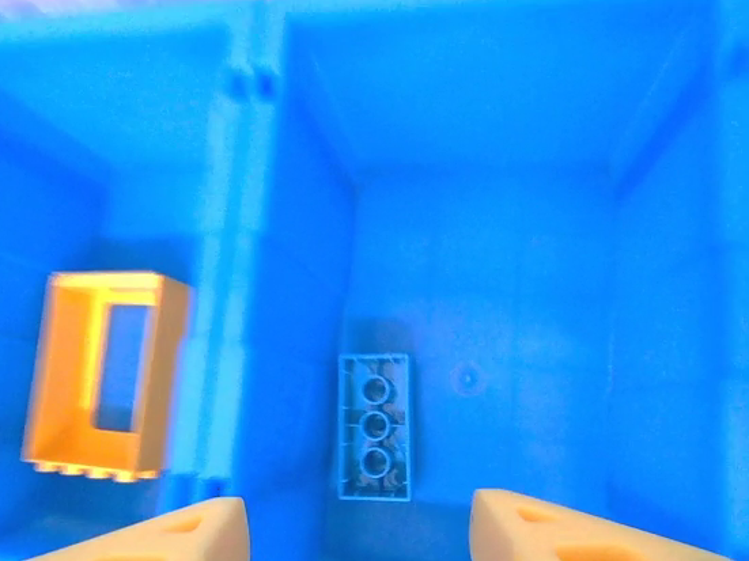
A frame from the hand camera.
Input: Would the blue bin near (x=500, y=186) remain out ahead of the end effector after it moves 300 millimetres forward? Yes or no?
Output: No
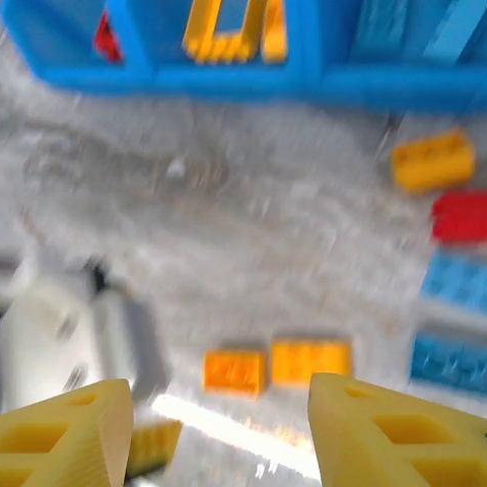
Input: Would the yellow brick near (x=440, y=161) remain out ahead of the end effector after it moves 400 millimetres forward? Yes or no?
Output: No
